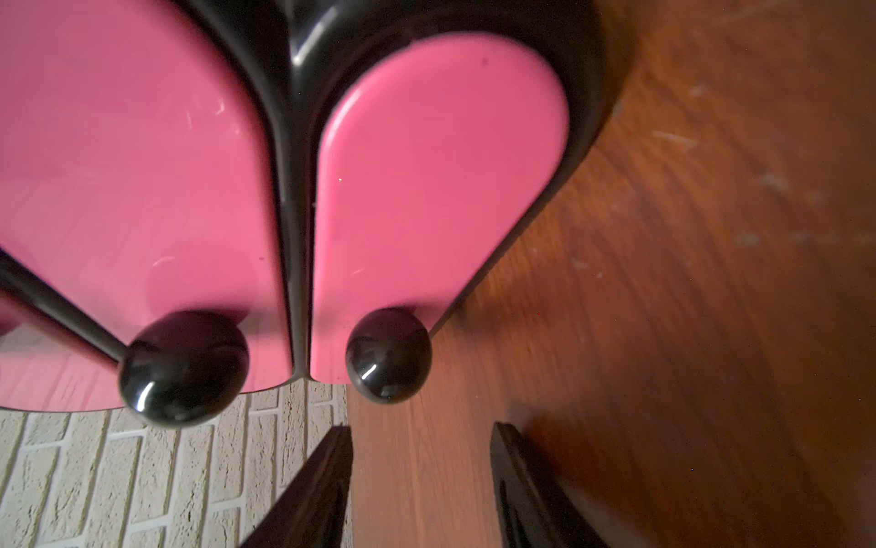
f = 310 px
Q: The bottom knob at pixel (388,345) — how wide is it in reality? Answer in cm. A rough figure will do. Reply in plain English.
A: To fit around the bottom knob at pixel (388,345), the fingers should spread 3 centimeters.
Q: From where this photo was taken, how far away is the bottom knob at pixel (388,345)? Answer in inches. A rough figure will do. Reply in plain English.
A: Seen from the camera, the bottom knob at pixel (388,345) lies at a depth of 4 inches.
